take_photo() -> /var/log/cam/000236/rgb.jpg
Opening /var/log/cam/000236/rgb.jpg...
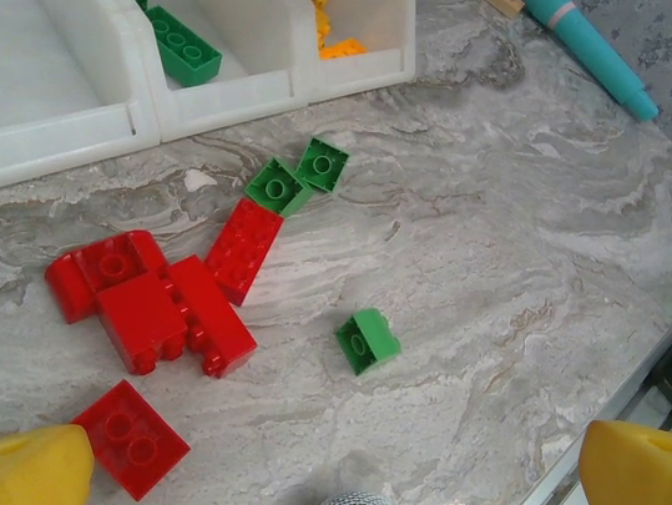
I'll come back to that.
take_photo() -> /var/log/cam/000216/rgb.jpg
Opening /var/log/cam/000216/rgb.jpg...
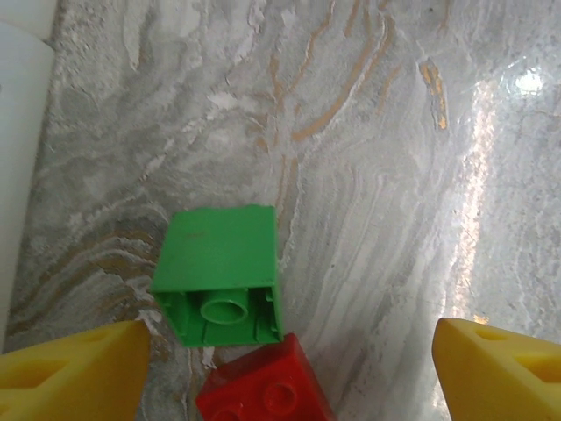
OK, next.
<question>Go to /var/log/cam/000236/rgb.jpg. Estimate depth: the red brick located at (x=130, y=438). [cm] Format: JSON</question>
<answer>{"value_cm": 22.5}</answer>
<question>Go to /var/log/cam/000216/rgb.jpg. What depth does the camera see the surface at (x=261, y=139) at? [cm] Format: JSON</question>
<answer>{"value_cm": 11.6}</answer>
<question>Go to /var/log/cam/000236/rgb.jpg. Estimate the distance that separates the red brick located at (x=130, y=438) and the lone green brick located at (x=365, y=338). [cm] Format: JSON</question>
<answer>{"value_cm": 13.6}</answer>
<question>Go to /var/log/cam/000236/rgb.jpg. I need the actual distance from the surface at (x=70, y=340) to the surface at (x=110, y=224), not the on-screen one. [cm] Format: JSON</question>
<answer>{"value_cm": 7.6}</answer>
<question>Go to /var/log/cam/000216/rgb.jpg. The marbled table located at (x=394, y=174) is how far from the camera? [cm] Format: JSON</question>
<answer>{"value_cm": 11.5}</answer>
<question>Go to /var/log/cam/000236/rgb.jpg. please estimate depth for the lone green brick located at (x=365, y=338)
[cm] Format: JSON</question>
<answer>{"value_cm": 28.8}</answer>
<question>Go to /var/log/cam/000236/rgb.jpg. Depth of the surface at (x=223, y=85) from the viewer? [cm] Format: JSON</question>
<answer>{"value_cm": 32.9}</answer>
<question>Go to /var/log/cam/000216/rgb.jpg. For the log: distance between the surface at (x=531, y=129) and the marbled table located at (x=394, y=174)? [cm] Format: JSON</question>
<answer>{"value_cm": 4.8}</answer>
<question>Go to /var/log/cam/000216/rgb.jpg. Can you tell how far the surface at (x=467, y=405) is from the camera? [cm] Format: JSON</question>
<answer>{"value_cm": 7.7}</answer>
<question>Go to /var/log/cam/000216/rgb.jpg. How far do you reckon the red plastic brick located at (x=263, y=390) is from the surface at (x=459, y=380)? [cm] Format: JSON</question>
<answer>{"value_cm": 5.1}</answer>
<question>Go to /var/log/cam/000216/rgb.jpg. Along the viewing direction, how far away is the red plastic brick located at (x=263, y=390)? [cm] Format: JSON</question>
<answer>{"value_cm": 9.5}</answer>
